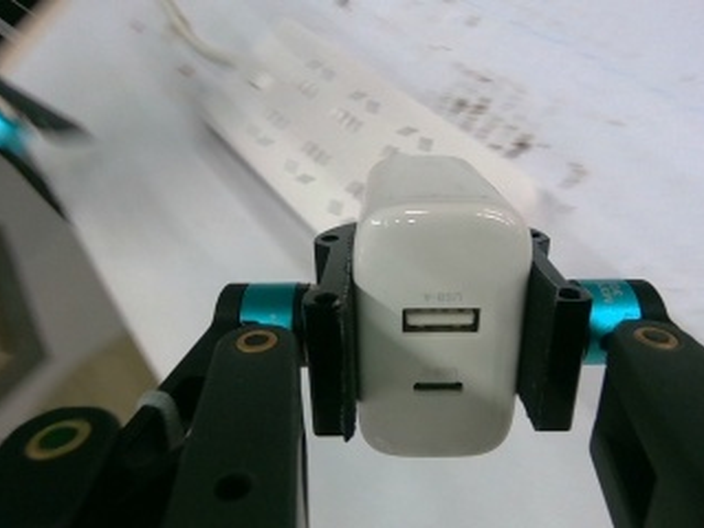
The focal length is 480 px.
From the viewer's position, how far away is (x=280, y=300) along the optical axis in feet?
0.301

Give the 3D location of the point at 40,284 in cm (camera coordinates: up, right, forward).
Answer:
(-6.1, -90.5, 143.6)

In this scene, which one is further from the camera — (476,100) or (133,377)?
(133,377)

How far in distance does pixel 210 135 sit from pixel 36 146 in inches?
7.94

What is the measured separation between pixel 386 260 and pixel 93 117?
42.2 centimetres

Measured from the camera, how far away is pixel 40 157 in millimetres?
432

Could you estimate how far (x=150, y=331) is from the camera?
0.309m

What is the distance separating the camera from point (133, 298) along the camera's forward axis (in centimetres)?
32.6

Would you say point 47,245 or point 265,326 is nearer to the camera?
point 265,326

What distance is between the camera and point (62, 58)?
0.476m

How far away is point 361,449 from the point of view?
22.8 centimetres

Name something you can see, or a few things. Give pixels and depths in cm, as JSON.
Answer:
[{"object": "white charger plug", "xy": [441, 302], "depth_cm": 8.8}]

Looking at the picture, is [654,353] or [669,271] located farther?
[669,271]

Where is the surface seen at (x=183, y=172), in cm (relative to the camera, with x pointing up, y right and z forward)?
(6.5, -12.0, 34.8)

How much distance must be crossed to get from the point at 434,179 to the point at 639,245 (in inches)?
6.19

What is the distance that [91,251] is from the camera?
360mm

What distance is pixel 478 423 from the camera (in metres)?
0.096
